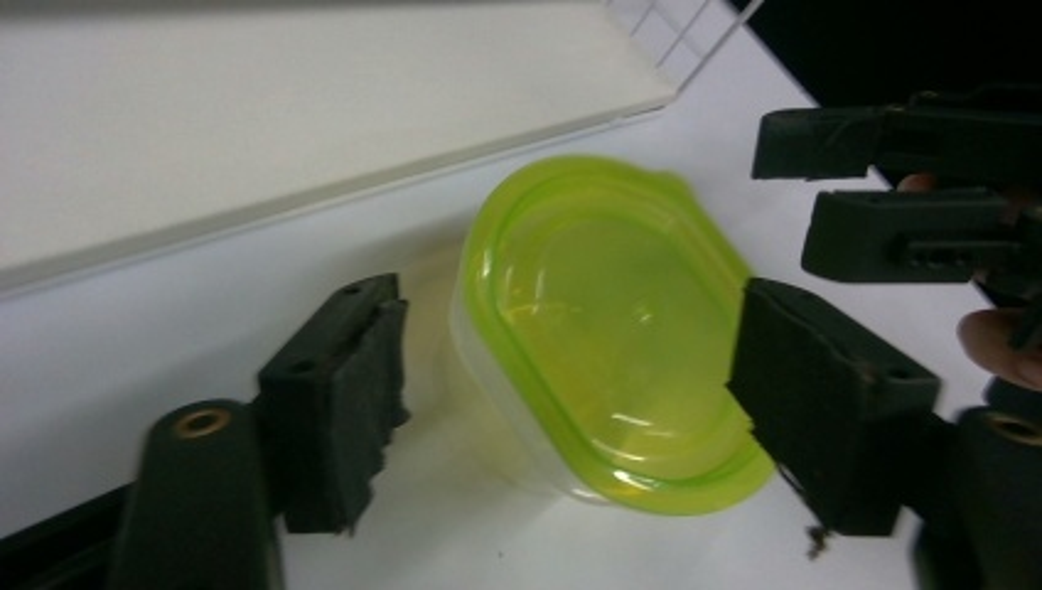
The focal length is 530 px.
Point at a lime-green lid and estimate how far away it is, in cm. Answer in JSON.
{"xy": [603, 271], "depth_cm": 14.8}
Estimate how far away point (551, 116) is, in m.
0.24
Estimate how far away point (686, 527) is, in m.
0.19
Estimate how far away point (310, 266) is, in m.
0.17
